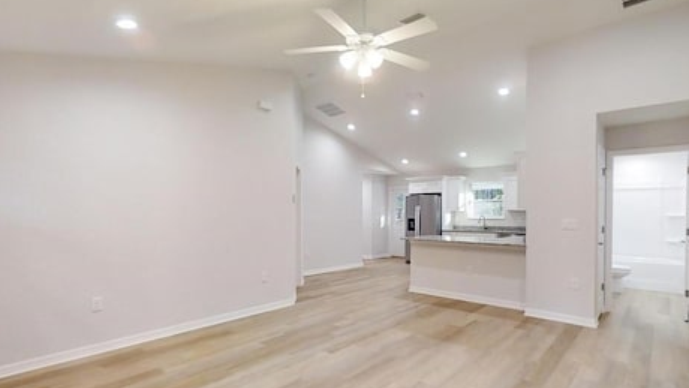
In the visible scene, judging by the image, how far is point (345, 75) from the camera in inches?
218

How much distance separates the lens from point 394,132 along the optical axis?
24.6 ft

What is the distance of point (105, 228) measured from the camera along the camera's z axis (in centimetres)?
360

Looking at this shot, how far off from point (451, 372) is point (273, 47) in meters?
3.58

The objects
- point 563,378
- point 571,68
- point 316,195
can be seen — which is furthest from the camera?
point 316,195

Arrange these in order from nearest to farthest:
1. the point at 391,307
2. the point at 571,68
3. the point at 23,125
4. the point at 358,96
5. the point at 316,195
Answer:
the point at 23,125 < the point at 571,68 < the point at 391,307 < the point at 358,96 < the point at 316,195

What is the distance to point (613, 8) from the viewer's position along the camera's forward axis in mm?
3506

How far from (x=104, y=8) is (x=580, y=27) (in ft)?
14.3

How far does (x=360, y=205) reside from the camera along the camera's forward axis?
862 centimetres

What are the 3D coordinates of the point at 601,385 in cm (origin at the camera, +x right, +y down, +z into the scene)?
(190, 142, 261)

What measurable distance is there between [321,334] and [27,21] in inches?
139

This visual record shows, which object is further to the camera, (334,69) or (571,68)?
(334,69)

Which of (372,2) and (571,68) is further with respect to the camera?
(571,68)

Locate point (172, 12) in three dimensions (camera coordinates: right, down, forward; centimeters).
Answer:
(-132, -139, 300)

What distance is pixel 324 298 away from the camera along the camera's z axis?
17.7ft

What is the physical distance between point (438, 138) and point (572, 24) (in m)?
3.67

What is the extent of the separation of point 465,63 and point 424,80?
2.37 ft

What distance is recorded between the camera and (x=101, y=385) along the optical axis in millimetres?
2825

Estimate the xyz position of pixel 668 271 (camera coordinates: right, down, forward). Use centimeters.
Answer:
(522, 126, 571)

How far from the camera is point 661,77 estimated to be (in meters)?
3.54

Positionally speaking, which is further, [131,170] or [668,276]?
[668,276]

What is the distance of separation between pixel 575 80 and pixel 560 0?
1018mm

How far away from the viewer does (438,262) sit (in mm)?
5605
